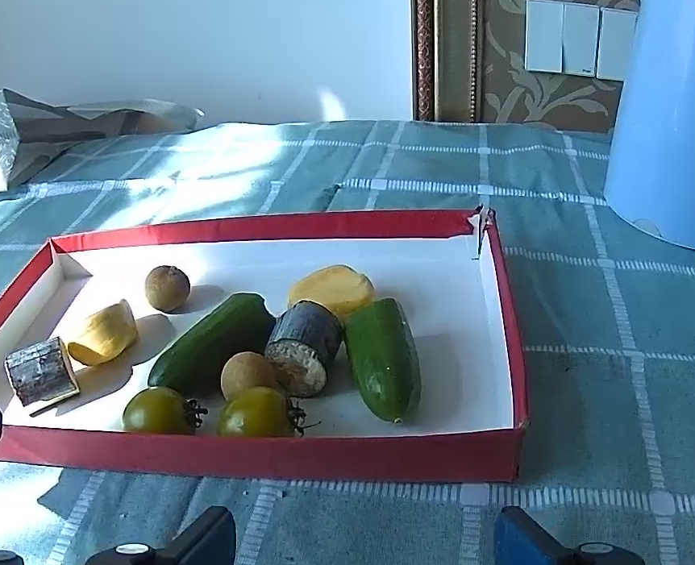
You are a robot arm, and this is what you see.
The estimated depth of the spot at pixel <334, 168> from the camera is 0.560 meters.
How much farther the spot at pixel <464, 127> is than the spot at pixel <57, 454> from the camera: 0.383 meters.
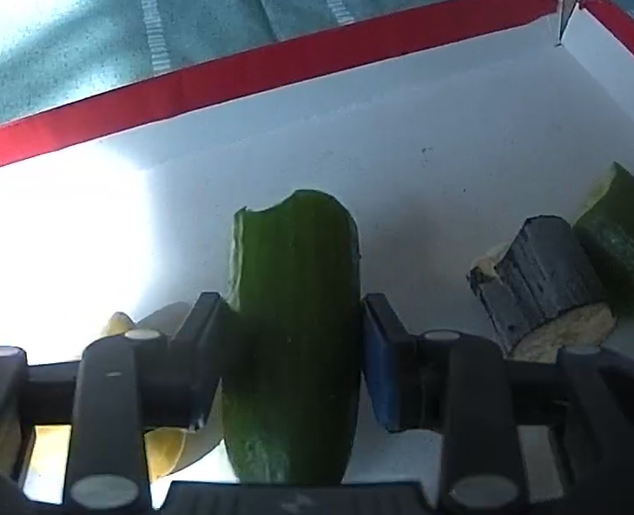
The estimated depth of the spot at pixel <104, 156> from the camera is 0.214 meters.
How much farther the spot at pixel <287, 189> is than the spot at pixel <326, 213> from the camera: 0.070 meters.
